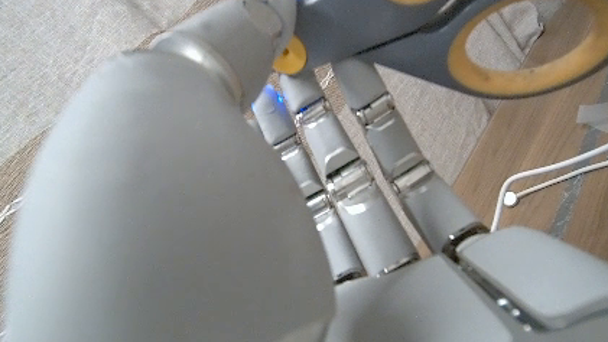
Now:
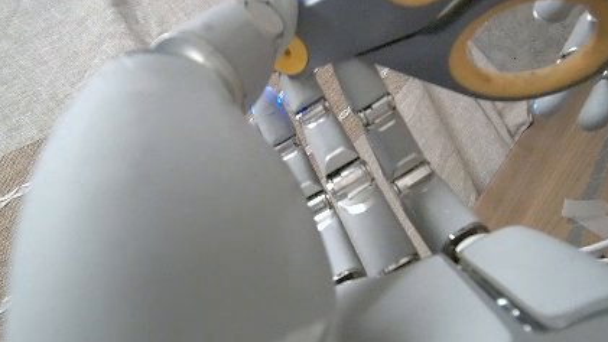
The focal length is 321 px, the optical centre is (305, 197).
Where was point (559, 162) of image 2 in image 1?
hidden
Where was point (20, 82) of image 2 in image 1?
[27, 67]
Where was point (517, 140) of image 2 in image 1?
[528, 52]
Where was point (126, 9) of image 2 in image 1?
out of view
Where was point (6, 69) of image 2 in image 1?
[10, 56]
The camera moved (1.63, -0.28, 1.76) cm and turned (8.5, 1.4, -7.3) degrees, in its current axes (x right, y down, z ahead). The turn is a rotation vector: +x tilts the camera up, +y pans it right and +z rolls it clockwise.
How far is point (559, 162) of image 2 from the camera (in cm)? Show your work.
Same point in image 1: hidden, so can't triangulate
Estimated depth ≈ 50.2 cm
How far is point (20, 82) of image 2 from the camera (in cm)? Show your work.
Same point in image 1: (27, 67)
Lens distortion: small, but non-square pixels can throw off triangulation
Estimated depth ≈ 47.2 cm
